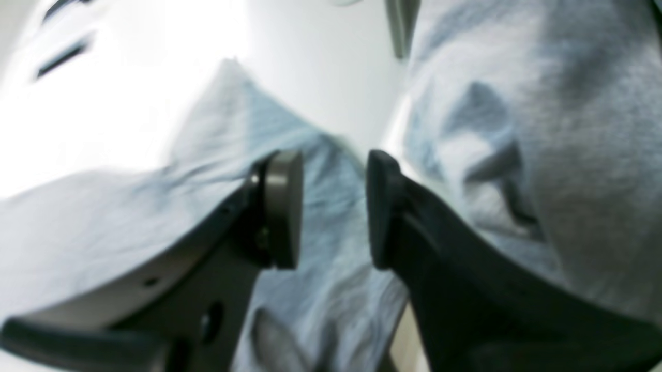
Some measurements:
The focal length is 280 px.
(1) whether pixel (143,231) is farther from the viewer than pixel (648,122)
Return a boolean.
Solution: true
(2) Find the distance between pixel (339,357) and the camera.
Solution: 217 millimetres
(3) Checking: how far is pixel (468,169) from my camera right now?
Solution: 166 millimetres
(4) If I'm looking through this camera, how far away is pixel (52,299)?
Solution: 330 millimetres
